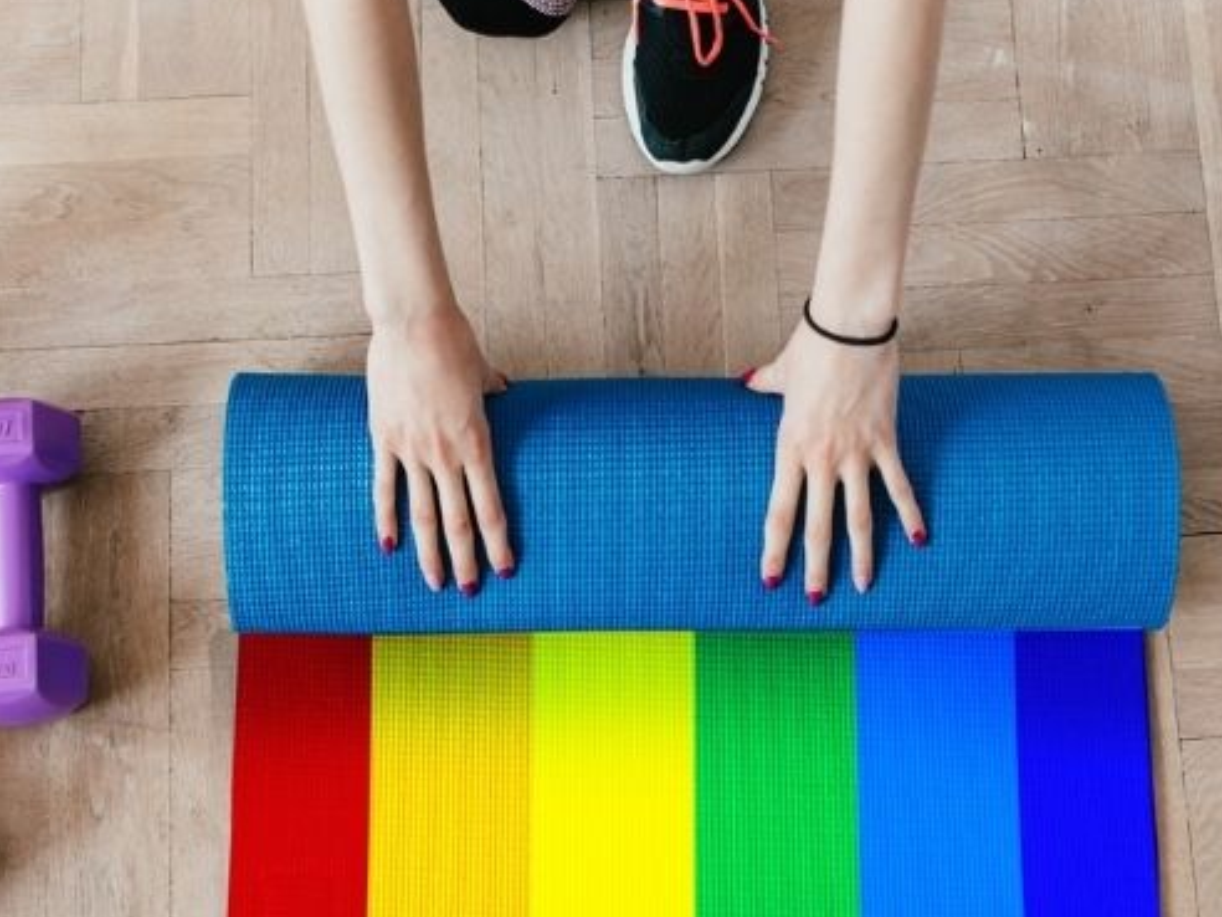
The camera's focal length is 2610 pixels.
For the log: distance between the black sneaker @ (691,11) and the yoga mat @ (701,493)?
[A] 0.7 m [B] 0.4 m
B
